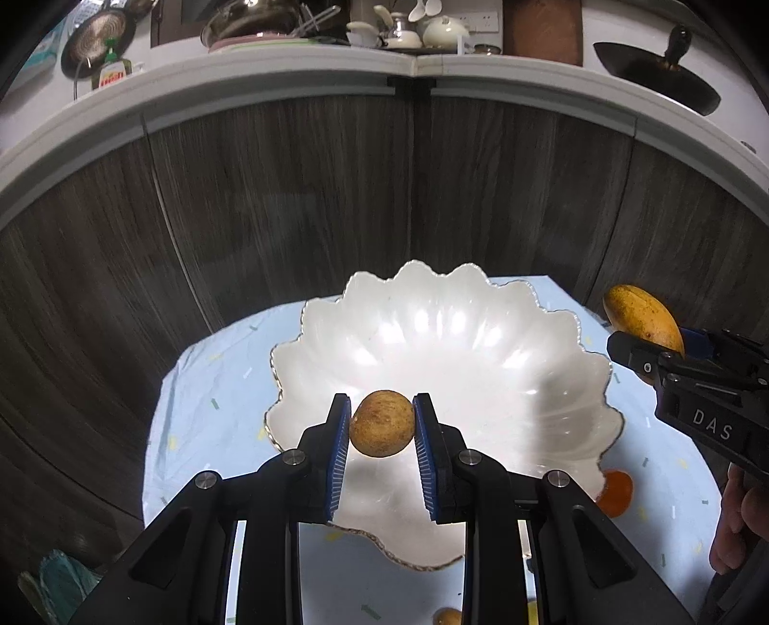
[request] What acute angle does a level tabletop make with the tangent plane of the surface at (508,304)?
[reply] 59°.
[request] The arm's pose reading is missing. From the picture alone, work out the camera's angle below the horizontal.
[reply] 39°.
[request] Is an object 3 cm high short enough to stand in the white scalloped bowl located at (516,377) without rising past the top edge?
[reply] Yes.
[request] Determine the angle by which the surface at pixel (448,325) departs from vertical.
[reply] 50°.
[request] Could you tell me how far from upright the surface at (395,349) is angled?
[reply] 64°.
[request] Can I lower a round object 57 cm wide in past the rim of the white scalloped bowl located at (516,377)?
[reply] No.
